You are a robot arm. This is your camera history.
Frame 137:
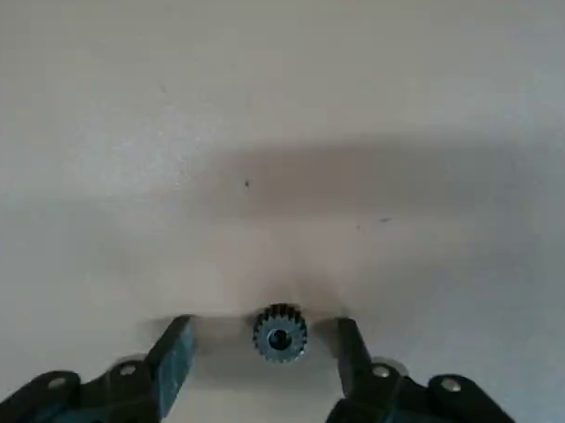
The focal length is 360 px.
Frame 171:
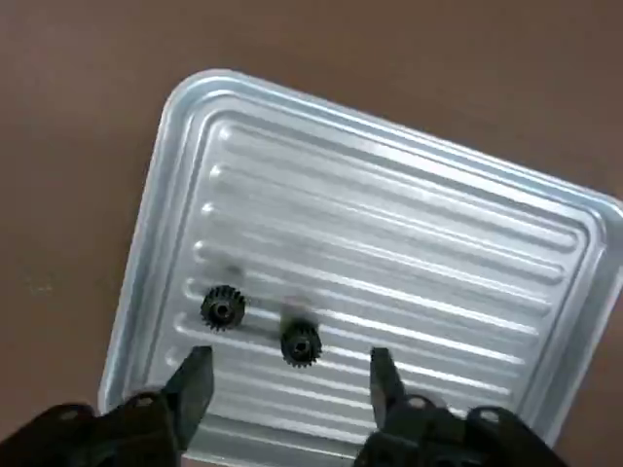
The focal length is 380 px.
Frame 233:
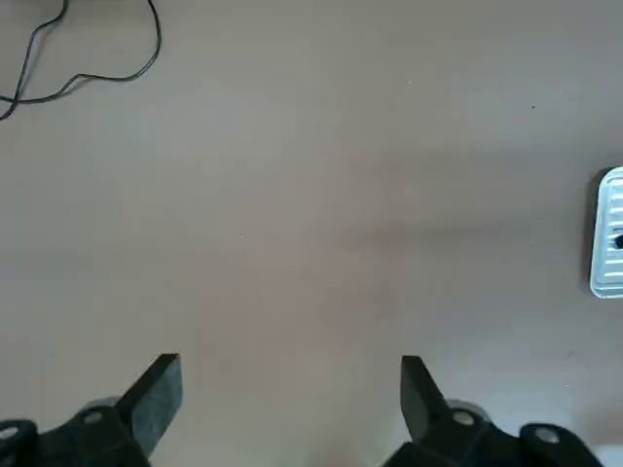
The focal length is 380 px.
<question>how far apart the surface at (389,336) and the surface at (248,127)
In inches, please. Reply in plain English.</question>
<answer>Somewhere around 15.4 inches.</answer>
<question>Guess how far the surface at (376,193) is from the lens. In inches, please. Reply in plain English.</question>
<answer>It's about 21.9 inches away.</answer>
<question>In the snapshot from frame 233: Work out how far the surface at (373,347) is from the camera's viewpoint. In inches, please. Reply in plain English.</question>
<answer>The surface at (373,347) sits about 24.3 inches away.</answer>
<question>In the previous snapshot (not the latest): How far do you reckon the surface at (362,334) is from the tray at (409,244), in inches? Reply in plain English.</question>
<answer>They're about 2.2 inches apart.</answer>
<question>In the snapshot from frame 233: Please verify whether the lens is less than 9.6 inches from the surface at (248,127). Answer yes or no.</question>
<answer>No.</answer>
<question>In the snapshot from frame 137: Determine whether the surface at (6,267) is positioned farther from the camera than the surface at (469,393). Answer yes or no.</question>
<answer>Yes.</answer>
